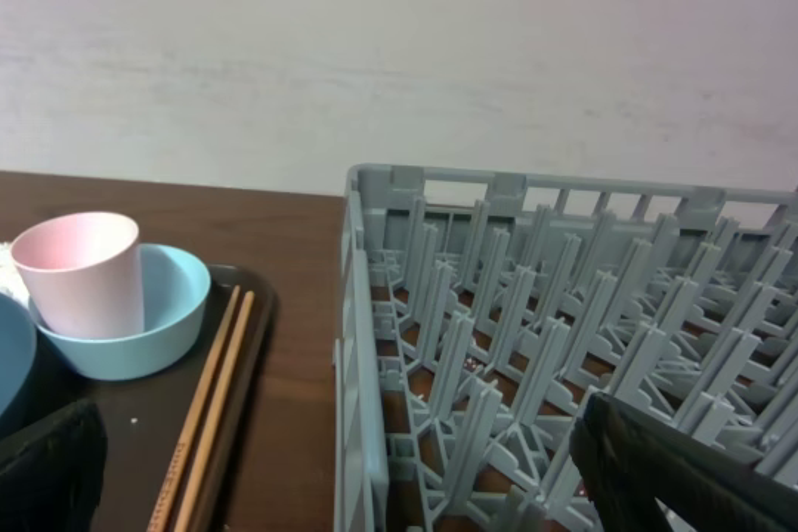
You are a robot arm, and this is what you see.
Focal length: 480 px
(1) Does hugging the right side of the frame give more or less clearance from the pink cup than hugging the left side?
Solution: more
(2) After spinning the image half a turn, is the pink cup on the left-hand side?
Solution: no
